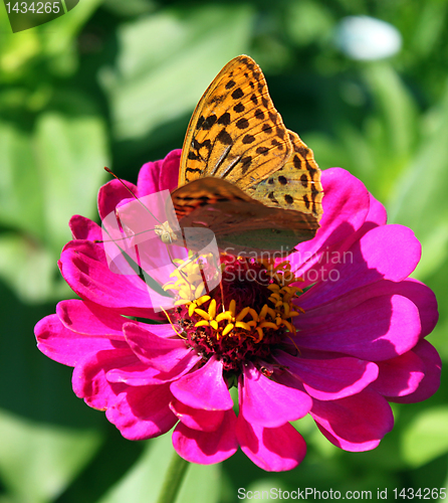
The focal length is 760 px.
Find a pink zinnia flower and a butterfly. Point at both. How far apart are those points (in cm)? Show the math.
Pink zinnia flower: at (255, 335), depth: about 17.0 cm
Butterfly: at (244, 170), depth: about 17.2 cm
Offset in the image plane: about 3.7 cm
Depth offset = 17.2 - 17.0 = 0.2 cm
Total distance = sqrt(offset in the image plane^2 + depth offset^2) = sqrt(3.7^2 + 0.2^2) = 3.7 cm
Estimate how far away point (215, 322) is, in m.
0.167
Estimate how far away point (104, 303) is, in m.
0.162
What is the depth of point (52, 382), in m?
0.231
